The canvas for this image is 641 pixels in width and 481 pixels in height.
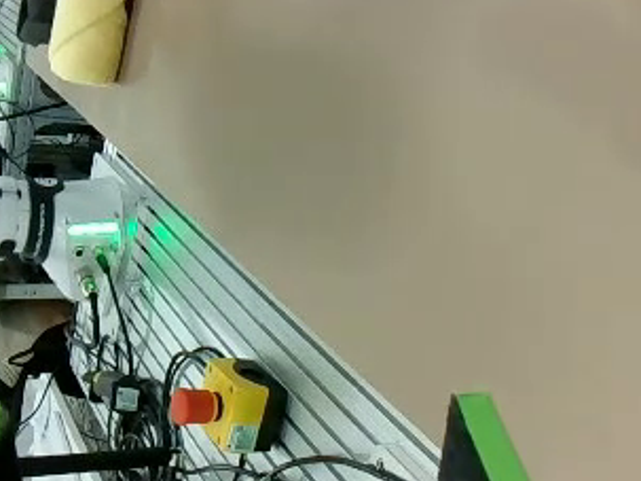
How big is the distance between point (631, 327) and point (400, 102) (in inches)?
7.00

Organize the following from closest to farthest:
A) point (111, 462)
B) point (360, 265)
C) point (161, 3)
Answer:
point (360, 265) < point (161, 3) < point (111, 462)

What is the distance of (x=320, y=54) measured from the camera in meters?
0.464

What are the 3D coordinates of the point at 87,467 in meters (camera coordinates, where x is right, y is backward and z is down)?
(-0.257, -0.807, 0.257)

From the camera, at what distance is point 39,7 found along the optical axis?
856 millimetres

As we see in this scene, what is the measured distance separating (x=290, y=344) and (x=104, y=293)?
0.529 m

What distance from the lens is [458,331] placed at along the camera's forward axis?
364mm

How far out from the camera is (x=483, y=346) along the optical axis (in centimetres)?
35.1

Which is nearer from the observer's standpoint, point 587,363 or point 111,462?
point 587,363

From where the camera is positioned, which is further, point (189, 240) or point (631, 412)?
point (189, 240)

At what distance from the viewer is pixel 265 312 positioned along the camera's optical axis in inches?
31.54

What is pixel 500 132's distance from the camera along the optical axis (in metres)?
0.344

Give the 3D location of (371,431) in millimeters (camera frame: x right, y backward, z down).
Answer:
(45, -644, 163)

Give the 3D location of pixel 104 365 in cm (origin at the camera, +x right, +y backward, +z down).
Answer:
(-34.4, -118.4, 20.2)

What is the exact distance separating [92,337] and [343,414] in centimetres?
68.6

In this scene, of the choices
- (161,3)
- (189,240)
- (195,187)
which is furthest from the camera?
(189,240)

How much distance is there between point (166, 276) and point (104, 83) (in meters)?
0.323

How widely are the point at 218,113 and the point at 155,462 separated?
0.484m

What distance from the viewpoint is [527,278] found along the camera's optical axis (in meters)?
0.330

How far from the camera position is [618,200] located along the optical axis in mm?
291

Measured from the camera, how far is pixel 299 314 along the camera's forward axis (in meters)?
0.479

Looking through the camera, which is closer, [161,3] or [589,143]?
[589,143]

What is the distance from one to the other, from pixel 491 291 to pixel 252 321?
0.503 meters
